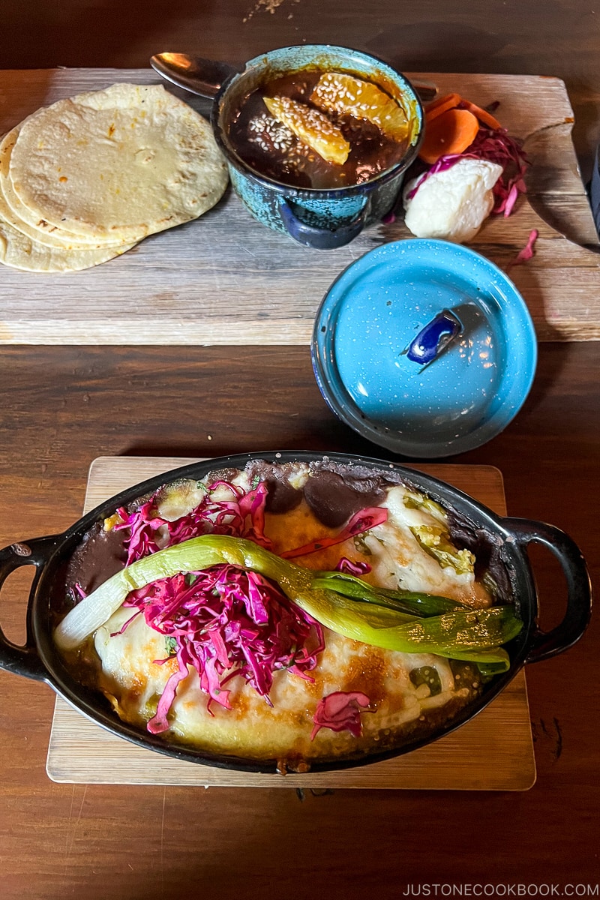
[INFO] the flour tortilla near <118, 163>_width: 137 millimeters
[INFO] depth of the shredded purple cabbage near <226, 633>: 314 millimeters
[INFO] width (the blue enamel lid): 124 millimeters
[INFO] closer: the blue enamel lid or the metal spoon near <217, 72>: the blue enamel lid
[INFO] grip width for the shredded purple cabbage near <226, 633>: 87 millimeters
